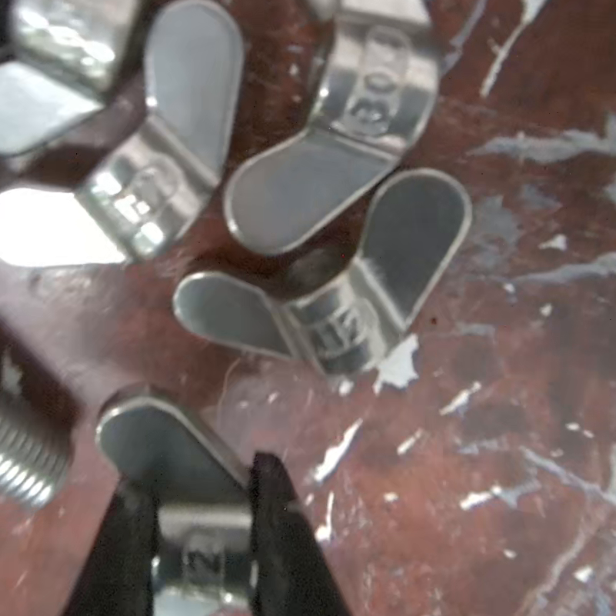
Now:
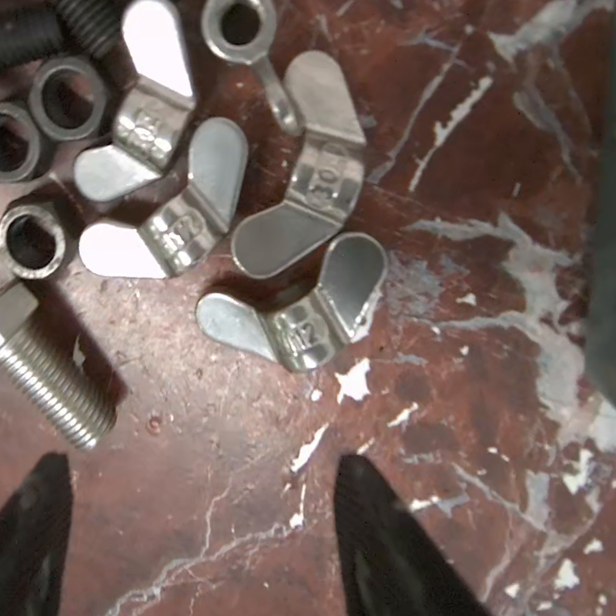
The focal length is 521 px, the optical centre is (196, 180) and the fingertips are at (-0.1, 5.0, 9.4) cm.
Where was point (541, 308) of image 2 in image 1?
out of view
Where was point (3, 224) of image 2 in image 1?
out of view
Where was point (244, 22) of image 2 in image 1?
out of view
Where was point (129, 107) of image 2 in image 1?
out of view
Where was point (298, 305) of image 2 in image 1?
[331, 286]
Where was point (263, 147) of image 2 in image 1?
[260, 46]
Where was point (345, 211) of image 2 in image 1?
[406, 138]
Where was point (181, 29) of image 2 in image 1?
out of view
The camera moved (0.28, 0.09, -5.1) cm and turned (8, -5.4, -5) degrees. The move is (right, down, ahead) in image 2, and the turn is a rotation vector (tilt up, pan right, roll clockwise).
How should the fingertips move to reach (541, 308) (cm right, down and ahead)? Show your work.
Match in image 1: out of view, so can't triangulate
Depth ≈ 14.0 cm
Right of the camera ≈ 9.3 cm
Down from the camera ≈ 3.2 cm
Offset = (right, down, depth) − fingertips = (9.3, 3.2, 14.0) − (-0.1, 5.0, 9.4) = (9.4, -1.8, 4.6) cm
Between the fingers? no
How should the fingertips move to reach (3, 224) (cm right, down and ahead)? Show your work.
Match in image 1: out of view, so can't triangulate
Depth ≈ 14.4 cm
Right of the camera = (x − centre x) × depth / focal length = (3 − 196) × 14.4 / 521 = -5.3 cm
Down from the camera = (y − centre y) × depth / focal length = (224 − 180) × 14.4 / 521 = 1.2 cm
Offset = (right, down, depth) − fingertips = (-5.3, 1.2, 14.4) − (-0.1, 5.0, 9.4) = (-5.2, -3.8, 5.0) cm
Between the fingers? no
